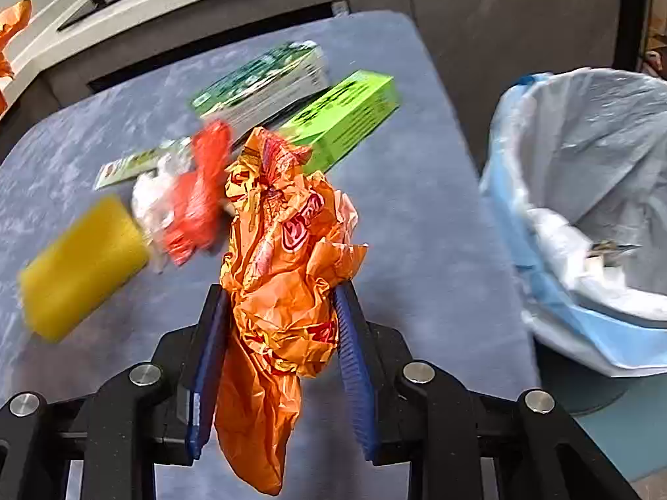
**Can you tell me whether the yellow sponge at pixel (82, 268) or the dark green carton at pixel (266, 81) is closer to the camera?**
The yellow sponge.

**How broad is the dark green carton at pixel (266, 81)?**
53 millimeters.

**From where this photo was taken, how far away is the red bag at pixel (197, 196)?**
276 millimeters.

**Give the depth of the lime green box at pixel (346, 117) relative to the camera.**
300 millimeters.

